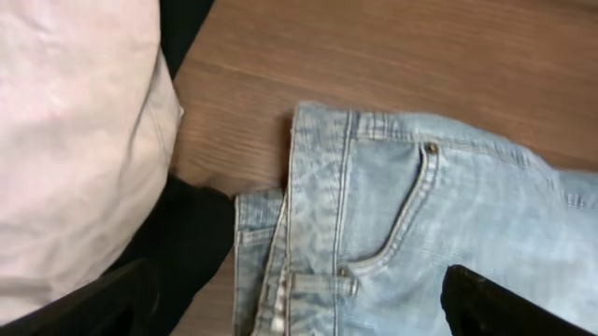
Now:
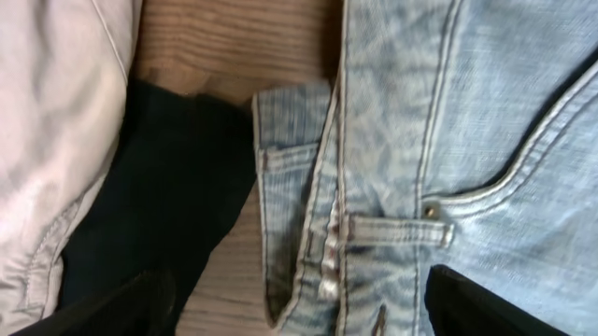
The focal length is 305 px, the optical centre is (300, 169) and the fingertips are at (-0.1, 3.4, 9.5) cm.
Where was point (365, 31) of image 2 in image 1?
[300, 169]
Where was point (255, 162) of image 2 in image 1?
[234, 237]
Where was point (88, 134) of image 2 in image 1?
[137, 204]
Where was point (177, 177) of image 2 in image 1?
[183, 239]
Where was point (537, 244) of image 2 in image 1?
[405, 294]
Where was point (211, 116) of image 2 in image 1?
[210, 201]
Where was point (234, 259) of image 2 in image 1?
[212, 303]
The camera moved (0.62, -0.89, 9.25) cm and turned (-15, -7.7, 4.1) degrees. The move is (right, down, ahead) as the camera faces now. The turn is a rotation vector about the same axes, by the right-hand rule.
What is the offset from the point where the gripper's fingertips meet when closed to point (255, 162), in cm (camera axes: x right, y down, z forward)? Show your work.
Match in image 1: (234, 237)
Lens distortion: small
Corrected for the turn = (234, 237) rotated by (15, 7.7, -4.1) degrees = (279, 158)
Parallax in x = 279 - 255 = 24 px
Pixels from centre = 279 - 300 = -21 px
Depth = (focal length · move right - pixels from centre · move ahead) / parallax = (305 · 0.62 - (-21) · 9.25) / 24 = (189.1 - (-194.25)) / 24 = 383.35 / 24 = 16.0 cm
Right of the camera = (x - centre x) · depth / focal length = (255 - 300) · 16.0 / 305 = -2.4 cm
Down from the camera = (y - centre y) · depth / focal length = (162 - 169) · 16.0 / 305 = -0.4 cm
From the fingertips = (right, down, depth) - fingertips = (-2.4, -0.4, 16.0) - (-0.1, 3.4, 9.5) = (-2.3, -3.8, 6.5) cm
Between the fingers? no
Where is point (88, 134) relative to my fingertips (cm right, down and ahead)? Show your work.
Match in image 1: (137, 204)
Lens distortion: small
Corrected for the turn = (137, 204) rotated by (15, 7.7, -4.1) degrees = (186, 133)
Parallax in x = 186 - 88 = 98 px
Pixels from centre = 186 - 300 = -114 px
Depth = (focal length · move right - pixels from centre · move ahead) / parallax = (305 · 0.62 - (-114) · 9.25) / 98 = (189.1 - (-1054.5)) / 98 = 1243.6 / 98 = 12.7 cm
Right of the camera ≈ -9.0 cm
Down from the camera ≈ -1.4 cm
From the fingertips = (right, down, depth) - fingertips = (-9.0, -1.4, 12.7) - (-0.1, 3.4, 9.5) = (-8.9, -4.8, 3.2) cm
Between the fingers? no
